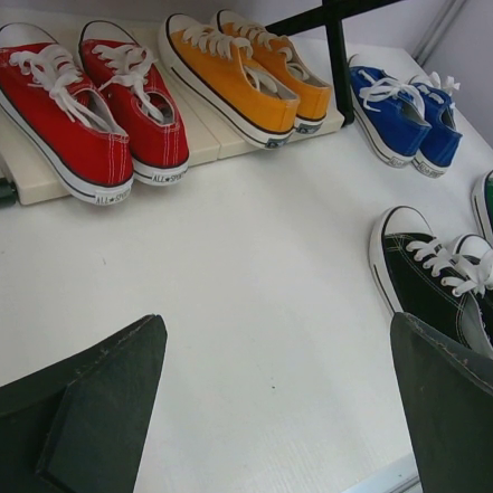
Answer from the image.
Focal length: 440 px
Q: Considering the gripper fingers open to 18 cm, is the orange shoe located at column 212, row 62 too wide to fit between them?
(A) Yes (B) No
A: B
Q: In the picture, would the red shoe located at column 53, row 101 be moved right or left to get to the orange shoe located at column 212, row 62?
(A) right (B) left
A: A
